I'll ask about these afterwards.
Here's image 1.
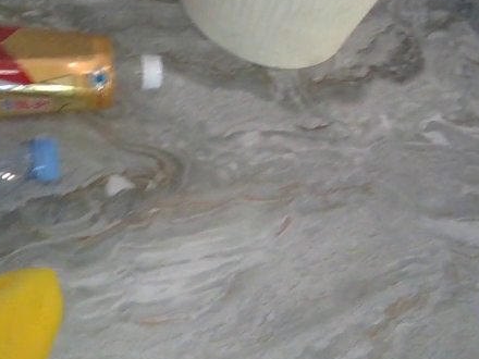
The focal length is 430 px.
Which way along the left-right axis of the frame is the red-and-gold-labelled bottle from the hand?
left
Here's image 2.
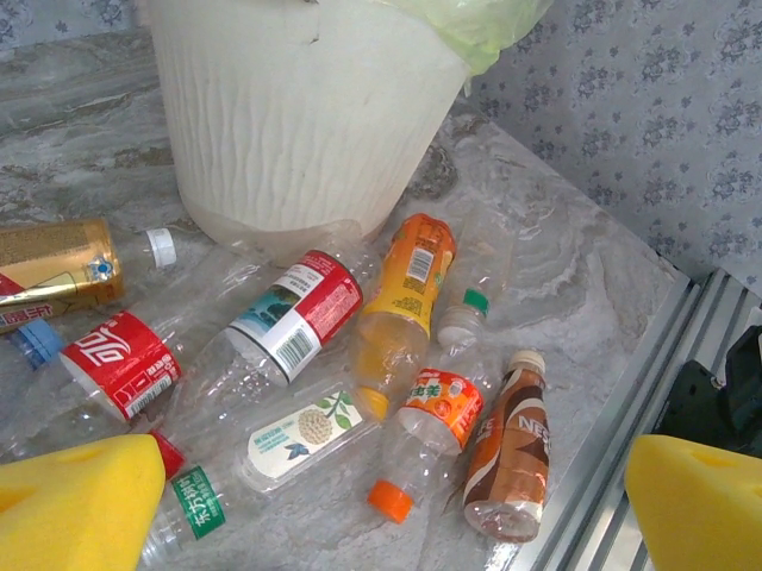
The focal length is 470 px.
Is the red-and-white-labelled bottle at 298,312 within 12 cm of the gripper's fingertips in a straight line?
no
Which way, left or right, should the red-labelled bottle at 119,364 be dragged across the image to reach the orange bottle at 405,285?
right
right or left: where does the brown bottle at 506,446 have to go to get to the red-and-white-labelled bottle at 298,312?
left
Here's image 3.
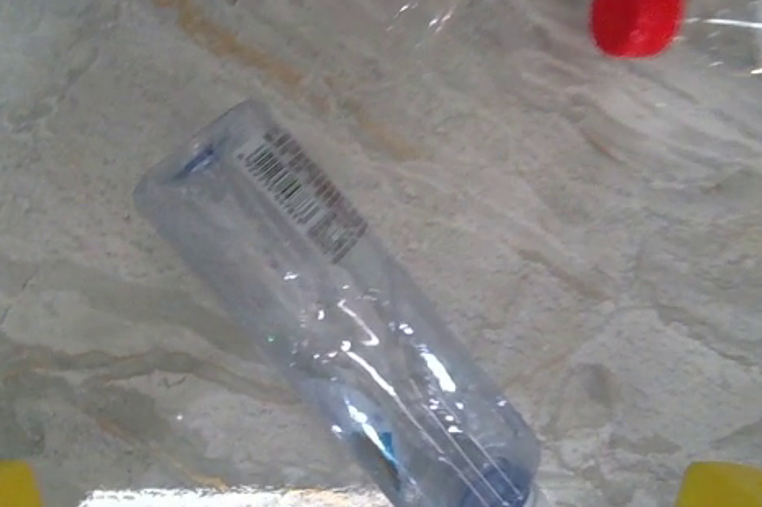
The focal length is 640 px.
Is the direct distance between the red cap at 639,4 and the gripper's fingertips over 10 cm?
yes
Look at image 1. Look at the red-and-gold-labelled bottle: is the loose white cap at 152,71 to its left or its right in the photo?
right
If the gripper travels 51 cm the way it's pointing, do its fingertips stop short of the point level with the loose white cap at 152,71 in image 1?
no
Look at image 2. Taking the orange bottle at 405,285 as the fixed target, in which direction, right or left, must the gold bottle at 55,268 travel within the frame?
right
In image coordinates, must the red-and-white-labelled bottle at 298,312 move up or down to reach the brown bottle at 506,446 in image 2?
down
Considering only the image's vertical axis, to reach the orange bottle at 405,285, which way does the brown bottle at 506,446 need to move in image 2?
up
